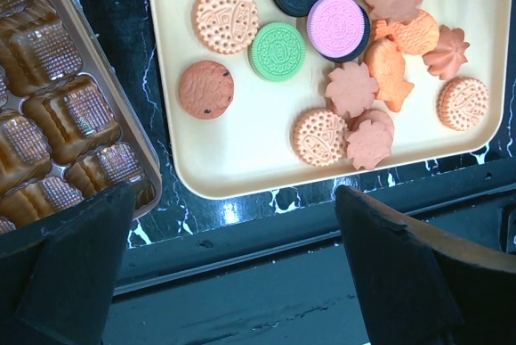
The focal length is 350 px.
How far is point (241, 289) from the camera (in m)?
0.31
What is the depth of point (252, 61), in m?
0.26
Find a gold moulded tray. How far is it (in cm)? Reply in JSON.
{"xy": [53, 119], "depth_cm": 19.8}
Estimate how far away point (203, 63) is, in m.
0.25
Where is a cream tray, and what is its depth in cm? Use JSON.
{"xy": [248, 140], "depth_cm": 27.9}
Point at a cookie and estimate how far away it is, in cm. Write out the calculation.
Pixel: (338, 24)
Edges: (316, 50), (360, 6)
Size in the image = sqrt((360 - 316)**2 + (50 - 6)**2) = 62 px
Real size ~ 4.6 cm
Distance from the camera = focal length * real size / size in the image = 350 * 4.6 / 62 = 26.0 cm
